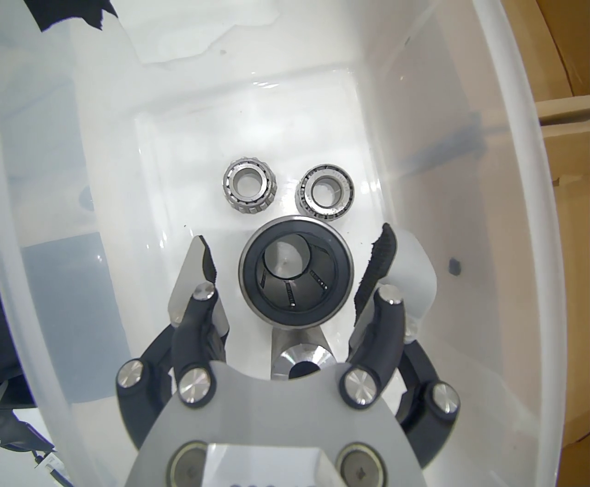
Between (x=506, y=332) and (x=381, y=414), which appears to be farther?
(x=506, y=332)

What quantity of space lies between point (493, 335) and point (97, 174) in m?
0.26

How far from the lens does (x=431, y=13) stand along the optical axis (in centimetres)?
9.0

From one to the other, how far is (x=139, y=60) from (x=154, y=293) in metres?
0.18

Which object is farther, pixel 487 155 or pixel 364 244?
pixel 364 244

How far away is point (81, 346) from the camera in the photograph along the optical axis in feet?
0.52

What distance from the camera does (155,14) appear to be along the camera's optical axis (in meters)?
0.16

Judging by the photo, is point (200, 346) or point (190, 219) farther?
point (190, 219)

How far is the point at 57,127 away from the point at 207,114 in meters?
0.12

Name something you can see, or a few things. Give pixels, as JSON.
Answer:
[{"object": "large black-ringed bearing", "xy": [297, 276]}, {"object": "clear bin", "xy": [507, 183]}]

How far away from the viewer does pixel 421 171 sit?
12.5 centimetres

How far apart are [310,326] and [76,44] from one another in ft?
0.86

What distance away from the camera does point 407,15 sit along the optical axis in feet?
0.34

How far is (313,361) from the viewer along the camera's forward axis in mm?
116

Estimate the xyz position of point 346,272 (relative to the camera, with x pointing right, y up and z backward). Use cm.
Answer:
(2.6, -1.8, -9.8)

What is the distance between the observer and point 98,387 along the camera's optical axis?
16.1 centimetres

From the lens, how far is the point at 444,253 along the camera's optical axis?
12.1 centimetres

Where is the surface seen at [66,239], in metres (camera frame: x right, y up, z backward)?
(-0.168, -0.006, -0.157)
